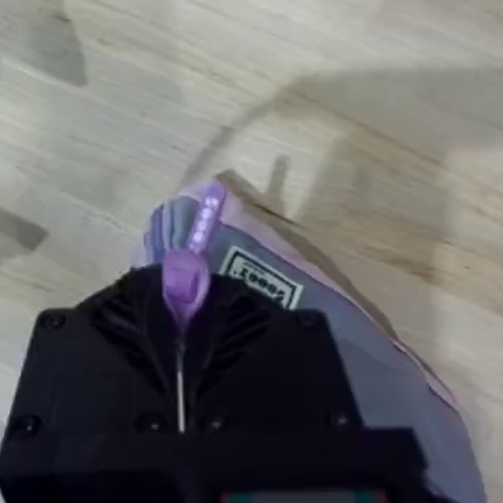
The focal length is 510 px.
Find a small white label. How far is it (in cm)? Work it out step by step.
Pixel: (245, 267)
Opposite edges: (225, 257), (299, 297)
Size in the image = √((299 − 225)² + (297 − 257)²) = 84 px
Real size ≈ 3.8 cm
Depth = focal length × real size ÷ size in the image = 510 × 3.8 ÷ 84 = 23.1 cm
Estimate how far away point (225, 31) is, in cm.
29.5
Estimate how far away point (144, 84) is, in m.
0.311
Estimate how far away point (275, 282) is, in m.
0.229
